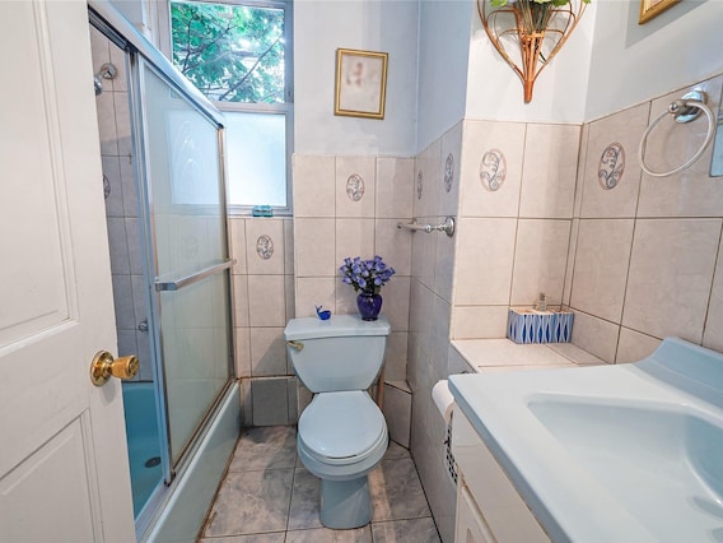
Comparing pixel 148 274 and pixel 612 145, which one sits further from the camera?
pixel 148 274

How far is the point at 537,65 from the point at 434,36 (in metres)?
0.51

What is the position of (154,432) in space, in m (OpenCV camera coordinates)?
(-0.96, 0.75, 1.49)

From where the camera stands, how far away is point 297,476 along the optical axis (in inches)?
59.2

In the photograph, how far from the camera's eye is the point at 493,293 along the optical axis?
105 centimetres

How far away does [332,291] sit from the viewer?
161 centimetres

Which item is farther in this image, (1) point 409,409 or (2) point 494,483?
(1) point 409,409

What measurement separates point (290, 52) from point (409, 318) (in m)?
1.55

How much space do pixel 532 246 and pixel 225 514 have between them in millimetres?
1563

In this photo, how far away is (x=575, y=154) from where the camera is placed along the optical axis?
100cm

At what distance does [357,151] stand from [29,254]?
1292 millimetres

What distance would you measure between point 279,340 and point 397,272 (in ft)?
2.50

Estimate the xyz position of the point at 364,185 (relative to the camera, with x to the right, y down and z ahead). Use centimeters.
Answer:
(2, -42, 154)

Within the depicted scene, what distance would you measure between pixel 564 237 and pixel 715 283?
430 mm

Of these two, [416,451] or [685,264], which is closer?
[685,264]

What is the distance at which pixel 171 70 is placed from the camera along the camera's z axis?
1090 millimetres

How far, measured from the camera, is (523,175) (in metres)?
0.99

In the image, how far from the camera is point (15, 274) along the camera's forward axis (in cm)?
44

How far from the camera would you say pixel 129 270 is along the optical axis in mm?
1519

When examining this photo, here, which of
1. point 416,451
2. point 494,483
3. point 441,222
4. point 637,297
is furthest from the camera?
point 416,451

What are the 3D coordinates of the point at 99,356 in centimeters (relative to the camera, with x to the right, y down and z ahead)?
(-48, 16, 59)

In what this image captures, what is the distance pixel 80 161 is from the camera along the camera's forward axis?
552 millimetres

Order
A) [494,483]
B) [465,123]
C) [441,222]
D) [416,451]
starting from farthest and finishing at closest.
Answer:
[416,451] > [441,222] > [465,123] > [494,483]
